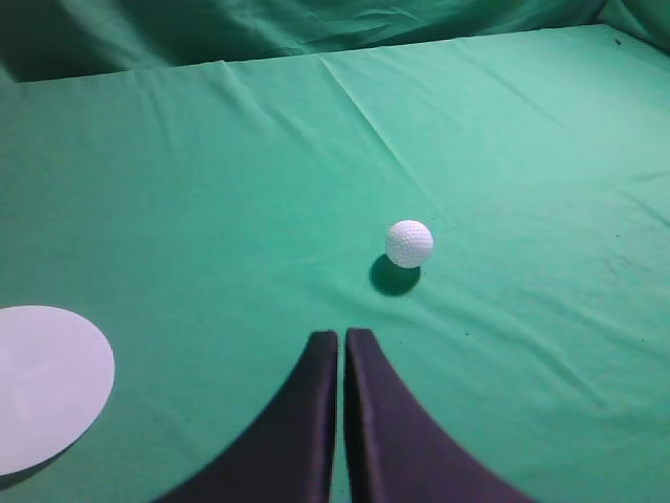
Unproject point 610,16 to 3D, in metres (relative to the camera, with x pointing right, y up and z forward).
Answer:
(0.475, 0.374, 0.895)

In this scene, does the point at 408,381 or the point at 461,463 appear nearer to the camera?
the point at 461,463

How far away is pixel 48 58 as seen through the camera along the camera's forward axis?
0.618m

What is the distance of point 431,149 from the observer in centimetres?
57.2

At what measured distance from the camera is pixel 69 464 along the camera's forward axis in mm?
304

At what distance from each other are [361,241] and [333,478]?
0.204 m

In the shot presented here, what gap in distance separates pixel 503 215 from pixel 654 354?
172 millimetres

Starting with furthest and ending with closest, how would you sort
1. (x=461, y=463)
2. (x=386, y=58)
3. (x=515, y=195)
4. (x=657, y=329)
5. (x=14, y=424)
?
(x=386, y=58), (x=515, y=195), (x=657, y=329), (x=14, y=424), (x=461, y=463)

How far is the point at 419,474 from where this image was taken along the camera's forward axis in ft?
0.218

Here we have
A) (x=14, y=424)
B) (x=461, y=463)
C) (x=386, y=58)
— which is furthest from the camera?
(x=386, y=58)

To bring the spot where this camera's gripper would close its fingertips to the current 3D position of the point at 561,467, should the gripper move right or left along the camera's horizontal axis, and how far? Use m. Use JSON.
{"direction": "right", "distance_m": 0.141}

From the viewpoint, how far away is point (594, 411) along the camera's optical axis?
0.359 m

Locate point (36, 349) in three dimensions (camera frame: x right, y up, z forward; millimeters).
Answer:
(-201, -78, 349)

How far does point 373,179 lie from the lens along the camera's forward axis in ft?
1.717

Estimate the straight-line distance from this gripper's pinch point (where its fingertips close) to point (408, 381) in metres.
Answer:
0.257

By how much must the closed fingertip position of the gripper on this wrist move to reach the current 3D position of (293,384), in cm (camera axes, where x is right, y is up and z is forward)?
(-1.0, 0.5, -3.0)

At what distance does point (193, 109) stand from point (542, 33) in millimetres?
584

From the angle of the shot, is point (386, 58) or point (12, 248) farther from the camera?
point (386, 58)

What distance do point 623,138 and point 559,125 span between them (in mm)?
75

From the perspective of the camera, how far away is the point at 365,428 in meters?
0.079

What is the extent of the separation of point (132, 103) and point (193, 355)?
34.7 cm

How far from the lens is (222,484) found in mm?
62

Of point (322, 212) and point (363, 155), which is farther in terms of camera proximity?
point (363, 155)

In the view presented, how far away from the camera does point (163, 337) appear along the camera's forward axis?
1.217ft

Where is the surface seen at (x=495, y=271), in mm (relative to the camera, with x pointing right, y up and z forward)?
(138, -33, 445)

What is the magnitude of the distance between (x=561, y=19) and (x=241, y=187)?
0.694m

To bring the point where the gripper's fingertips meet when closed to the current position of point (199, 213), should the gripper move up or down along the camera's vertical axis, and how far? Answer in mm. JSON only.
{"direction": "up", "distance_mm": 50}
